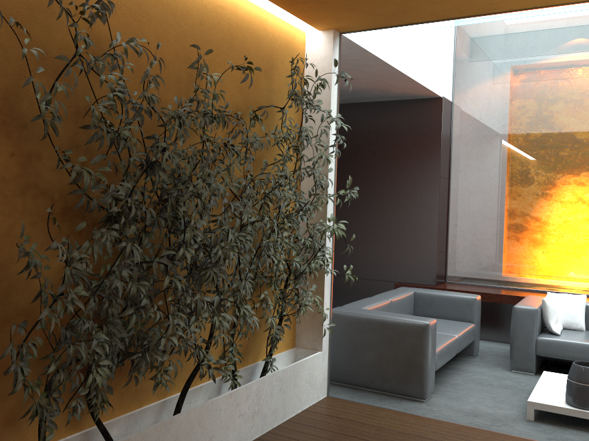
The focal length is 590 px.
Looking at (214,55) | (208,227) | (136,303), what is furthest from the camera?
(214,55)

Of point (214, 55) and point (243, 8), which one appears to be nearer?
point (214, 55)

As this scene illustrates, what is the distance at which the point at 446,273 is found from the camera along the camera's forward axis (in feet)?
26.2

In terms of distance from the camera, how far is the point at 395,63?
6.01 metres

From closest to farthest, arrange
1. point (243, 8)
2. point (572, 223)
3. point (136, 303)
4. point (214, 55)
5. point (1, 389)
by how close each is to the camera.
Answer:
point (1, 389) → point (136, 303) → point (214, 55) → point (243, 8) → point (572, 223)

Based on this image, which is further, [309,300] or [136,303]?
[309,300]

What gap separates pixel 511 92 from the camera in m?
7.58

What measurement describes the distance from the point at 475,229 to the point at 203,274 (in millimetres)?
5589

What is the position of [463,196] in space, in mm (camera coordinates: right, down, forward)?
(2230, -323, 7888)

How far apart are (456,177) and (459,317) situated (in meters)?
2.21

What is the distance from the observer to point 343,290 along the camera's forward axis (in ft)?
27.0

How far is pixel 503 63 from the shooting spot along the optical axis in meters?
7.63

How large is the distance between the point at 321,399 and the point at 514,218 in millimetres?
4047

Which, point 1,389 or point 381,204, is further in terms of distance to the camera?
point 381,204

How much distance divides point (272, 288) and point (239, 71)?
4.99ft

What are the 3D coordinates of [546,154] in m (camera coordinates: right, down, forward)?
(3.11, -0.81, 7.40)

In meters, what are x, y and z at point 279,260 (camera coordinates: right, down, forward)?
(-0.11, 0.28, 4.15)

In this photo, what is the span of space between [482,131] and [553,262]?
1.87 meters

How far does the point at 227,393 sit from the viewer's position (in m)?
3.68

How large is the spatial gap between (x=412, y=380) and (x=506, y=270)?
3294mm

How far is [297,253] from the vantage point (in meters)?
4.73

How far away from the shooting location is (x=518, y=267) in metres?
7.56

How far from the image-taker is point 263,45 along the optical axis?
4.31m
